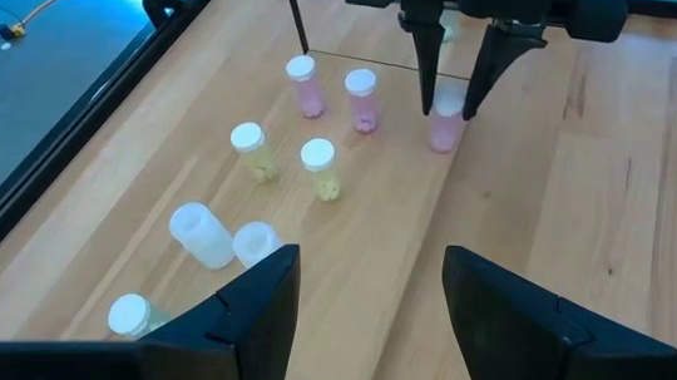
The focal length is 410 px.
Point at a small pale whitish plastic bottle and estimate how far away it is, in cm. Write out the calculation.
Location: (198, 231)
Opposite edges: (188, 251), (218, 221)
Apparent size = sqrt((218 - 188)**2 + (251 - 221)**2) = 42 px
Real size ~ 3.2 cm
Distance from the camera = focal length * real size / apparent size = 410 * 3.2 / 42 = 31.2 cm
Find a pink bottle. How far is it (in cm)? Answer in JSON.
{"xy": [301, 72], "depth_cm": 36.7}
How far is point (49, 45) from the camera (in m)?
2.048
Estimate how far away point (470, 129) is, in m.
0.439
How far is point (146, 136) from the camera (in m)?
0.501
